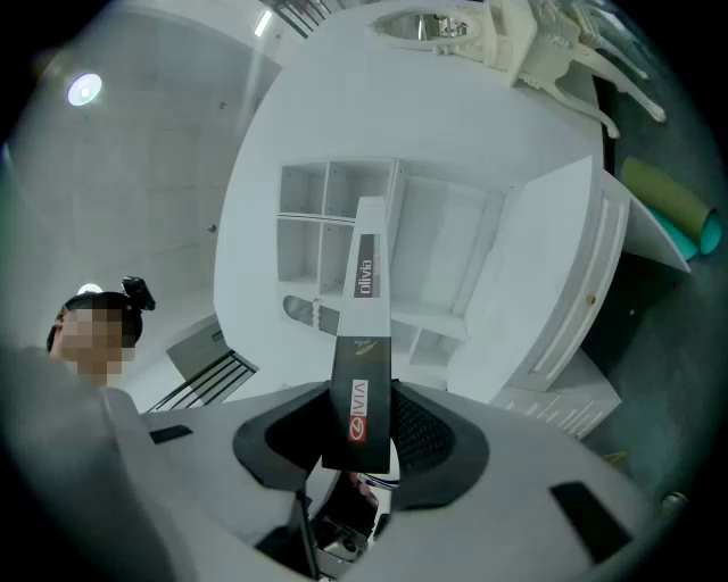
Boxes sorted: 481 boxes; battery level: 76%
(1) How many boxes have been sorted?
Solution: 481 boxes have been sorted.
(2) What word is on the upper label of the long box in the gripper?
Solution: The upper label says "olivia".
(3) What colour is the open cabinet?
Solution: The open cabinet is white.
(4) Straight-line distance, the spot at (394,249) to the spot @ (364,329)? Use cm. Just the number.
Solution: 90.0
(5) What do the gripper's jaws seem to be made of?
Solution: They seem to be made of black plastic or rubber.
